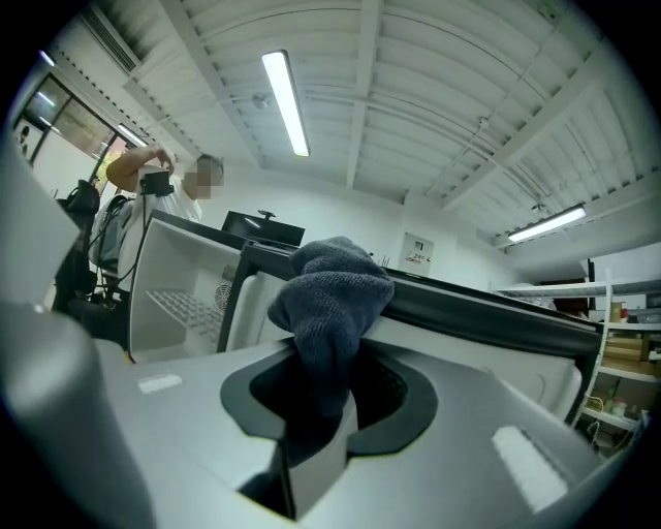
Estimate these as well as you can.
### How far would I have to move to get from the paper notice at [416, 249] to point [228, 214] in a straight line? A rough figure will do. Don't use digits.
Two hundred eighty-six centimetres

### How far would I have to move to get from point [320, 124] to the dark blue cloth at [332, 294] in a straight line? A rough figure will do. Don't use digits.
Two hundred twenty-four centimetres

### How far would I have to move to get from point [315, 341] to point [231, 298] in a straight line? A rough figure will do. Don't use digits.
Fifteen centimetres

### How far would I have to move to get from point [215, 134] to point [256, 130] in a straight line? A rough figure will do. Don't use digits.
Ninety-seven centimetres

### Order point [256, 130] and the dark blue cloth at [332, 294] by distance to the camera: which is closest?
The dark blue cloth at [332, 294]

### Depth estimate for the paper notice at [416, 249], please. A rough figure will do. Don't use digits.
Two hundred six centimetres

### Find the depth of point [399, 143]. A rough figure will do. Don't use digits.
One hundred forty-eight centimetres

